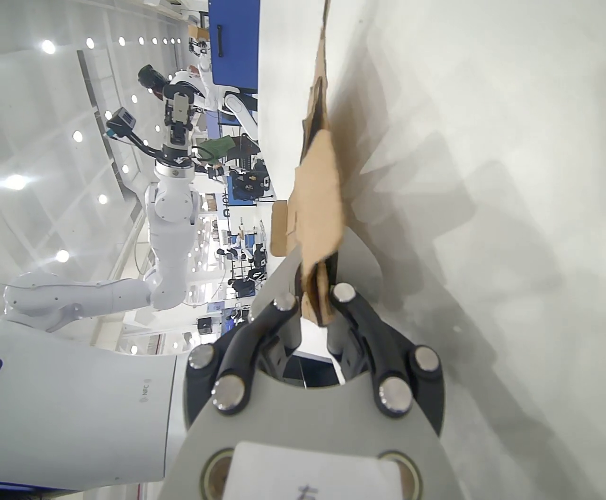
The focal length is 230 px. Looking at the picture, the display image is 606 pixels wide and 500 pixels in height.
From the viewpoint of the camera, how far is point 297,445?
0.163 ft

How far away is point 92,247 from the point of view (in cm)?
448.9

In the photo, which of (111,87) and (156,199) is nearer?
(156,199)

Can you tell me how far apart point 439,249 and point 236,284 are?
227.60 inches

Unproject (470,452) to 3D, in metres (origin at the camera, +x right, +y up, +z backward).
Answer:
(0.060, -0.083, -0.083)

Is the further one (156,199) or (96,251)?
(96,251)

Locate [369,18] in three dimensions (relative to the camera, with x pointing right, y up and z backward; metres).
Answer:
(0.031, 0.130, -0.126)

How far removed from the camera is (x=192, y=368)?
6.7 centimetres

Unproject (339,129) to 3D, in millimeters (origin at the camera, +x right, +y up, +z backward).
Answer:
(19, 83, -167)

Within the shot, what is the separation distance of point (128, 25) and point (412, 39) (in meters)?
7.864

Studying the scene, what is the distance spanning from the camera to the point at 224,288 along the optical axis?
558.4 cm

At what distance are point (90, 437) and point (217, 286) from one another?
5.793 metres

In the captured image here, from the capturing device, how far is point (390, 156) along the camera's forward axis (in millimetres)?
117

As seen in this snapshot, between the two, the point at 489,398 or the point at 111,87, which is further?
the point at 111,87

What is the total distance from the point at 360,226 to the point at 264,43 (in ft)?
1.687

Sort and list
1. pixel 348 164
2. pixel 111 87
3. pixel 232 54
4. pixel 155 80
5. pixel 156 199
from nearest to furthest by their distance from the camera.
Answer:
pixel 348 164, pixel 156 199, pixel 232 54, pixel 155 80, pixel 111 87

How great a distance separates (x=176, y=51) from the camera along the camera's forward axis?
19.076 ft

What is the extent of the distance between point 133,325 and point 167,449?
5912 mm

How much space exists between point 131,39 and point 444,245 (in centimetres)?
794.2

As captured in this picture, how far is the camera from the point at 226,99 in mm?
2391

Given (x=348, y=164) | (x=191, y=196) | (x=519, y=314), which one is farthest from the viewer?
(x=191, y=196)

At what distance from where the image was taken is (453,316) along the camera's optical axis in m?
0.089

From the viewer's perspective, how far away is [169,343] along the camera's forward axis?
190.97 inches
